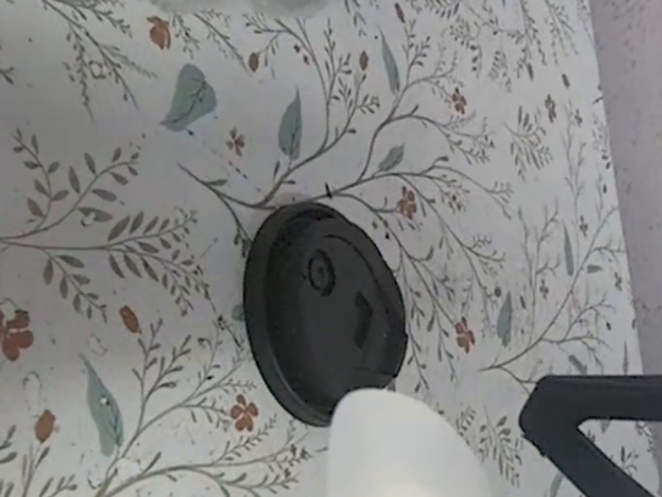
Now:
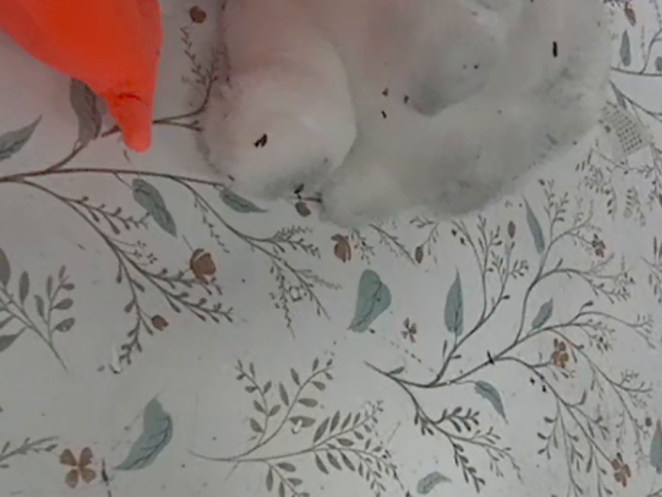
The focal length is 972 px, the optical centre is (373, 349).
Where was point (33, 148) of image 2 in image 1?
out of view
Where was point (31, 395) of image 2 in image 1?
out of view
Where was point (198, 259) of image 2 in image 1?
out of view
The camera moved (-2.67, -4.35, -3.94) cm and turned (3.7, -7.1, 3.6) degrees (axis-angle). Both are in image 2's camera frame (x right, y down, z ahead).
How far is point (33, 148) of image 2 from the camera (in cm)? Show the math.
In image 1: out of view, so can't triangulate
Depth ≈ 31.9 cm
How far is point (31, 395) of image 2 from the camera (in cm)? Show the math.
In image 1: out of view, so can't triangulate
Depth ≈ 29.9 cm
